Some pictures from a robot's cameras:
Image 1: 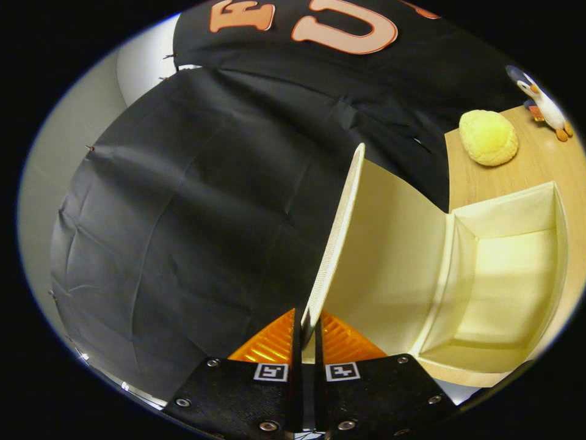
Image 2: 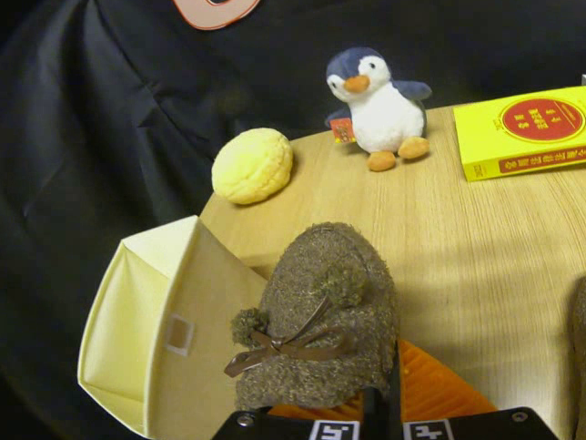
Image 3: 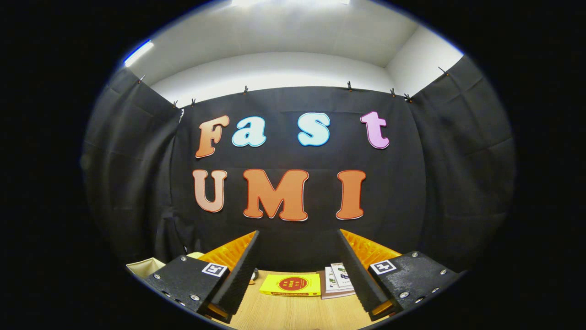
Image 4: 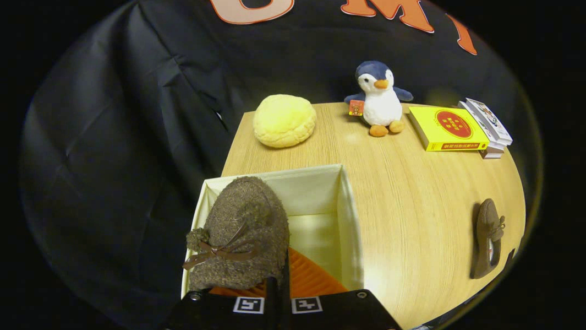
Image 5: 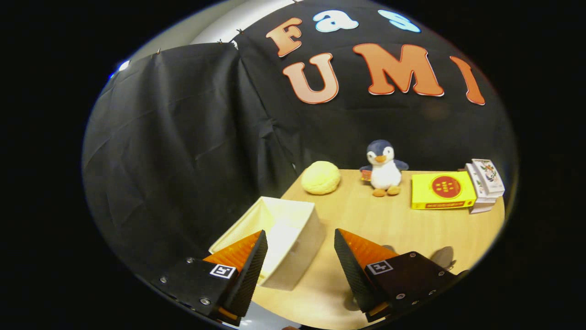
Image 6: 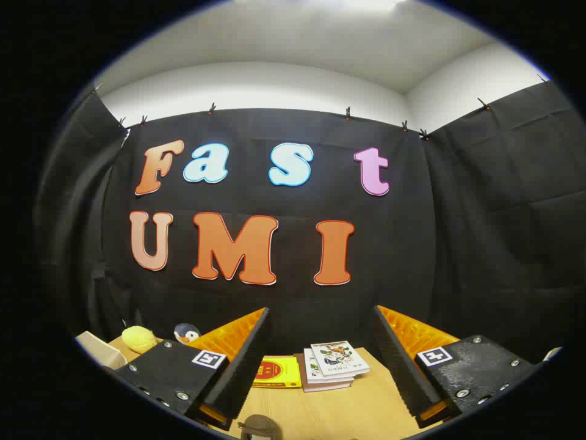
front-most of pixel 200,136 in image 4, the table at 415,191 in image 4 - the table at 415,191 in image 4
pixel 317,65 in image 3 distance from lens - 107.7 cm
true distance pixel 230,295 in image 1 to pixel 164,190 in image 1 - 45.1 cm
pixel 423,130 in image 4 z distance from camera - 39.5 cm
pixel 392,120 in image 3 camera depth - 80.2 cm
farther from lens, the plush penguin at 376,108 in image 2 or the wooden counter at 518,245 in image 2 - the plush penguin
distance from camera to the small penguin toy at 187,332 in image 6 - 51.1 cm
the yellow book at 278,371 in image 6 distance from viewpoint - 48.3 cm
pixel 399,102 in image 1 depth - 59.9 cm
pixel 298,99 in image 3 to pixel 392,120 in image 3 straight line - 64.7 cm
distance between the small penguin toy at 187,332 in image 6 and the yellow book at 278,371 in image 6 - 34.4 cm
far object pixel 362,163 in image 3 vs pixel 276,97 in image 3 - pixel 276,97 in image 3
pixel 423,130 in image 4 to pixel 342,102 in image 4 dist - 36.6 cm
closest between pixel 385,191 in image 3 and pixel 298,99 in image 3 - pixel 385,191 in image 3
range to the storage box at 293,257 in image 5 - 28.1 cm
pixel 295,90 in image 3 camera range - 89.0 cm
